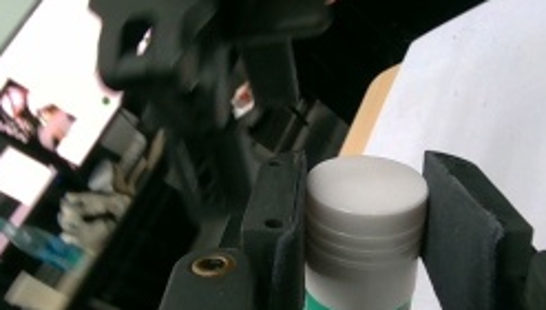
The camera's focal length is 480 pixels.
The camera's distance to point (478, 43) comes out to 47.9 centimetres.
The distance of point (34, 127) from point (478, 43) is about 130.5 centimetres.
Of the two, point (376, 209) and point (536, 96), the one nearest the camera is point (376, 209).
